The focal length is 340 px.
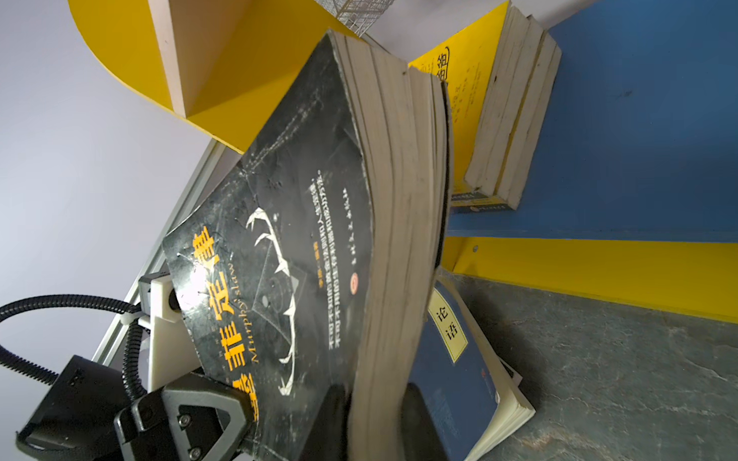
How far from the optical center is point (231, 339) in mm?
190

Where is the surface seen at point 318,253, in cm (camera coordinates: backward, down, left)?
(-11.1, 0.7, 1.6)

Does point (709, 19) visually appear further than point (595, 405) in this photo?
No

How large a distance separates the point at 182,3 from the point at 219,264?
13.8 cm

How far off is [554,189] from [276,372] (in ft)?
0.69

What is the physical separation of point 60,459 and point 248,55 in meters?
0.36

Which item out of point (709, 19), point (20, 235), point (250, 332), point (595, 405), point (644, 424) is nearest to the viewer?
point (250, 332)

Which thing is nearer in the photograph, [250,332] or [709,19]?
[250,332]

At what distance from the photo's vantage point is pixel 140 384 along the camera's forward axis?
0.24 metres

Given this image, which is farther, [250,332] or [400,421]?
[250,332]

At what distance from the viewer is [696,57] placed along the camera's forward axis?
0.623 ft

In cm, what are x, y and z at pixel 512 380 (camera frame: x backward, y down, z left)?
(-33.7, 13.5, -13.8)

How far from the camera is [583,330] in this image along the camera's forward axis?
12.74 inches

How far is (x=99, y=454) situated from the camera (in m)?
0.24

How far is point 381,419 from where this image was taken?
81mm

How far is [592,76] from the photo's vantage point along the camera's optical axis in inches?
9.77

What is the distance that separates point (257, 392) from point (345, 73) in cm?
15.5

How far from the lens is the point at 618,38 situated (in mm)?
241

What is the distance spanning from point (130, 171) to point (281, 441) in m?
0.64

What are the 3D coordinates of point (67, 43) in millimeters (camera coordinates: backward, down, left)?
(-566, -303, 521)

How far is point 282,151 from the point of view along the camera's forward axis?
12.4cm

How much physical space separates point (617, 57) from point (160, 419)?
38.2cm

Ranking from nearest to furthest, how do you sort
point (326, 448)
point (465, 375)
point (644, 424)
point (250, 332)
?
point (326, 448), point (250, 332), point (644, 424), point (465, 375)
